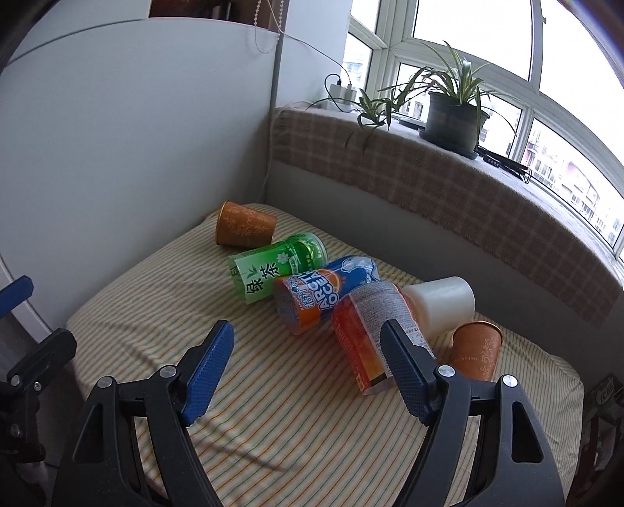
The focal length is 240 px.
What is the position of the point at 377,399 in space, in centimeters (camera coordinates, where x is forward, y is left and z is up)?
(21.0, -7.3, -14.4)

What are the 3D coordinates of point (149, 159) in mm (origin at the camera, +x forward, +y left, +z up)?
(309, 261, 164)

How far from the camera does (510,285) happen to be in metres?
0.344

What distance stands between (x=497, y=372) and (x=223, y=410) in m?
0.350

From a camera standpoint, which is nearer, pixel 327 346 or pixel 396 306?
pixel 396 306

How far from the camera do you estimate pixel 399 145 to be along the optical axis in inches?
14.49

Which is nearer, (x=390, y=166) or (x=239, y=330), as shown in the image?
(x=239, y=330)

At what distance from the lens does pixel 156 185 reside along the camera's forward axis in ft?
1.134

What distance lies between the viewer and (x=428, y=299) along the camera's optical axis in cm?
23.5

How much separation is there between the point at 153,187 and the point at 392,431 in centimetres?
48.6

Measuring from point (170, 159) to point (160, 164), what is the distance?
2.0cm

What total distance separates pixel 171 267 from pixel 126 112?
0.833 feet

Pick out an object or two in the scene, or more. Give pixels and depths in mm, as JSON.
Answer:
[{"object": "potted plant", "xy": [454, 117], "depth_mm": 349}]

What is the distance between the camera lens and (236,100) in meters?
0.388

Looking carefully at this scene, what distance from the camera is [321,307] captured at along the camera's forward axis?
0.787ft

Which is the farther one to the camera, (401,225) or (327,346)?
(401,225)

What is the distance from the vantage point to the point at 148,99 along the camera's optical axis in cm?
24.6

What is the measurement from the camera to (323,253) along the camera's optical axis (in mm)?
298
